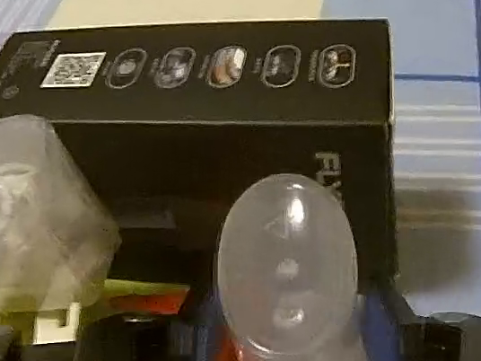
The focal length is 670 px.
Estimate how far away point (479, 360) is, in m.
0.083
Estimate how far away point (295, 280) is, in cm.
13.0
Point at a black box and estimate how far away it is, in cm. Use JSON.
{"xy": [171, 116], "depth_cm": 17.5}
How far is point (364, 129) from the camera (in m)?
0.166
